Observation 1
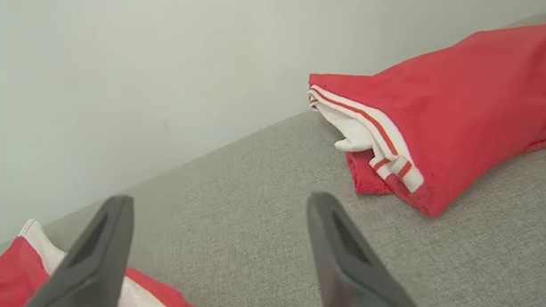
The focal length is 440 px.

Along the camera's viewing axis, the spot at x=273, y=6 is 58.0 centimeters out.
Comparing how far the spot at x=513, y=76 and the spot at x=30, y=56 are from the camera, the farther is the spot at x=30, y=56.
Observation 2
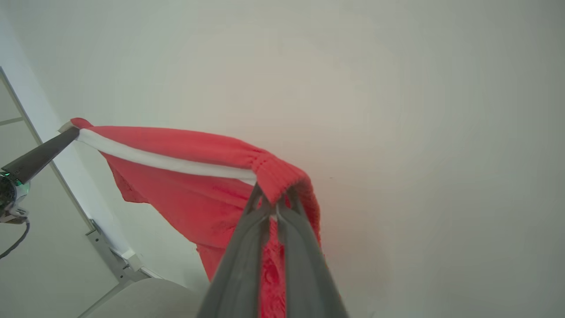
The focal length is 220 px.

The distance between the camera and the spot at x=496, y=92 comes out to 18.3 centimeters.
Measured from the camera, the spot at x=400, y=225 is 26.0 centimeters away.
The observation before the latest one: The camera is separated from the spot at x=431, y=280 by 21.6 centimeters.
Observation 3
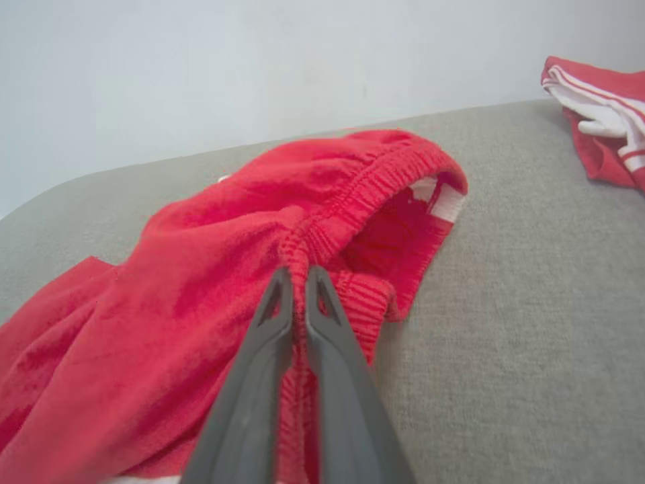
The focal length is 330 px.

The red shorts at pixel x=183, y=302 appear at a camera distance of 13.4 centimeters.
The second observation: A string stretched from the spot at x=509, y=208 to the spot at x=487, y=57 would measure 14.0 centimeters.
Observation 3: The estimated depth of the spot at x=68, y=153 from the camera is 73.8 centimeters.
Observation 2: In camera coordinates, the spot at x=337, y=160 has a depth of 27.8 centimeters.
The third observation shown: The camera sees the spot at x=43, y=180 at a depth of 80.6 centimeters.
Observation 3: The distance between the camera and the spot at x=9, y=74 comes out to 65.1 centimeters.
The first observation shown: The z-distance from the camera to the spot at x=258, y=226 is 30.0 centimeters.
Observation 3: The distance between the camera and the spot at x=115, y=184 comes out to 44.3 centimeters.
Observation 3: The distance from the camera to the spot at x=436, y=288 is 17.4 centimeters.
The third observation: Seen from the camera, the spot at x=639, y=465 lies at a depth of 10.1 centimeters.
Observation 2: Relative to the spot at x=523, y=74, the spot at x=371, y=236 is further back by 12.2 centimeters.
